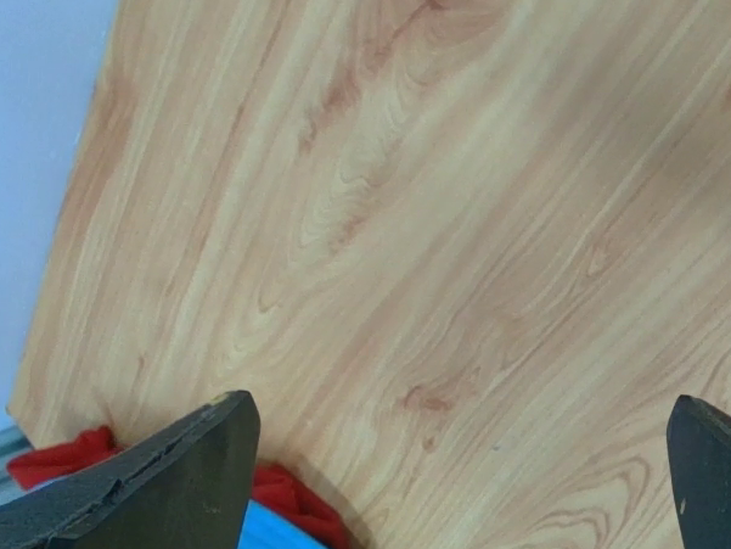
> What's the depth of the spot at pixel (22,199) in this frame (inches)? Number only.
17.9
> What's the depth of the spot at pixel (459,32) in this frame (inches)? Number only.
11.2
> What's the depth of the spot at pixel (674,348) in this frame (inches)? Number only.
10.1
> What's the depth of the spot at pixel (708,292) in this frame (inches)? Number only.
9.7
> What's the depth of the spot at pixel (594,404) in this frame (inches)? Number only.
11.1
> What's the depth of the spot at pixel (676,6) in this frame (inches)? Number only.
9.2
